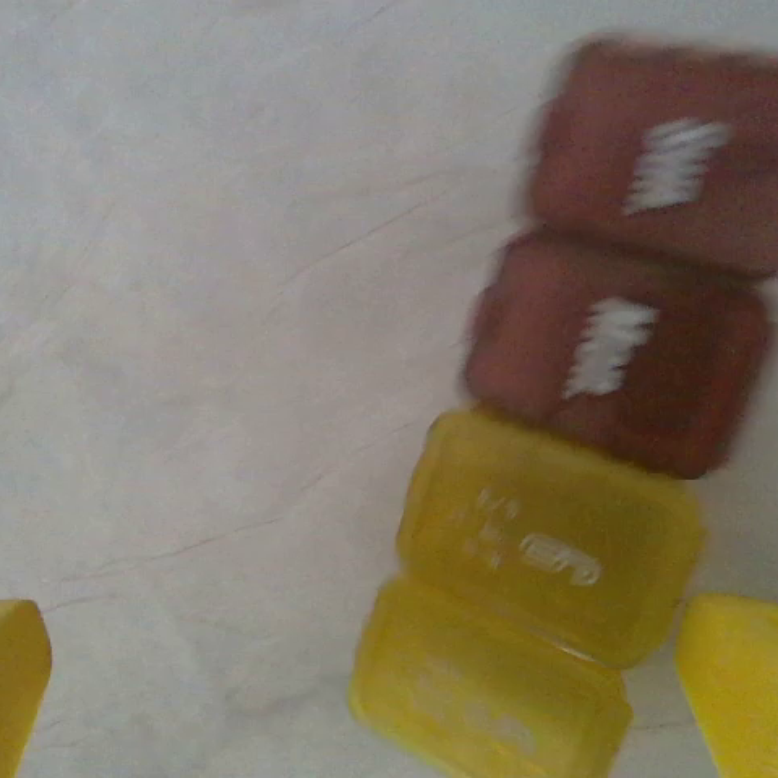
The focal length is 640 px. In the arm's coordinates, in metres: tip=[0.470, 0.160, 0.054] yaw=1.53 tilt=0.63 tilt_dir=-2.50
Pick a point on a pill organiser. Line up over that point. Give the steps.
Pill organiser: at (572, 470)
Going straight down, the gripper lands at: (400, 602)
Error right in the picture ≈ 0.028 m
Error up in the picture ≈ 0.023 m
Picture right, in the arm's axes = (cos(yaw), sin(yaw)) = (cos(1.53), sin(1.53)) = (0.041, 0.999)
Picture up, in the arm's axes = (-sin(yaw), cos(yaw)) = (-0.999, 0.041)
Move = error right × picture right + error up × picture up = 0.028 × (0.041, 0.999) + 0.023 × (-0.999, 0.041) = (-0.022, 0.029) m
New position = tip + move = (0.470, 0.160) + (-0.022, 0.029) = (0.448, 0.189) m
Length of the move = √((-0.022)² + 0.029²) = 0.036 m
Already lined up (within 0.02 m)? 0.036 ≥ 0.02, so no
